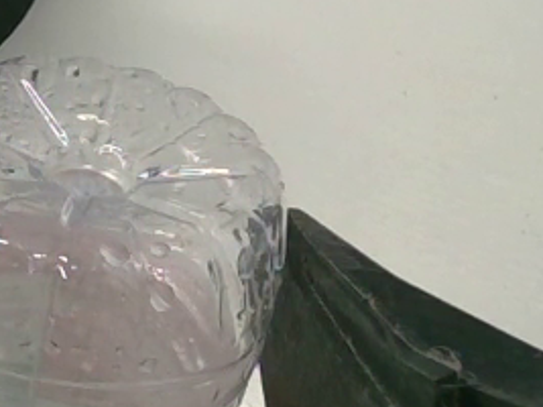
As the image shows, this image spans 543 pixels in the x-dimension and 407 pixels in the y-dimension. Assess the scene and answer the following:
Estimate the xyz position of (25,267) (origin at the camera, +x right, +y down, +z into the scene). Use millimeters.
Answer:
(-29, 8, 102)

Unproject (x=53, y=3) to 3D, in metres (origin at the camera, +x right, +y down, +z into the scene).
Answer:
(-0.149, -0.138, 0.583)

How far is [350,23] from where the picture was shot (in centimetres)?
50.7

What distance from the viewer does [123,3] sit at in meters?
0.564

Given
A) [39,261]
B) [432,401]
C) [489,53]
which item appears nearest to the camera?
[432,401]

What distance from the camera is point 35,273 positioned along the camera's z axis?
103 mm

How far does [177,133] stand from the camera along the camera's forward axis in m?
0.121

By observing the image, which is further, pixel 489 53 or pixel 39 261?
pixel 489 53

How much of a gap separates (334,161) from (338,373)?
0.362 metres

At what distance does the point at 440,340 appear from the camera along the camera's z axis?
9.5cm

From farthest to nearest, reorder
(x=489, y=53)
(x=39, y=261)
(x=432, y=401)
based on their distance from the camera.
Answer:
(x=489, y=53) → (x=39, y=261) → (x=432, y=401)

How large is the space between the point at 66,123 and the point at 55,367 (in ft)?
0.110

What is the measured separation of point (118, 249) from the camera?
10.5cm

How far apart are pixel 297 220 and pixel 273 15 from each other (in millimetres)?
400

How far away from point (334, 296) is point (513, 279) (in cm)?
32.0

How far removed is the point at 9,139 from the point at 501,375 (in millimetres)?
65

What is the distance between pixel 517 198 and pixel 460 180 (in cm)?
2.6

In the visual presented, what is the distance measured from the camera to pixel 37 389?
3.99 inches

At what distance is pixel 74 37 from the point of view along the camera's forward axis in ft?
1.842

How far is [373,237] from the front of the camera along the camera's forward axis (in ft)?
1.446

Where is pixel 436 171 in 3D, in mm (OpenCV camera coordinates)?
(76, -16, 448)
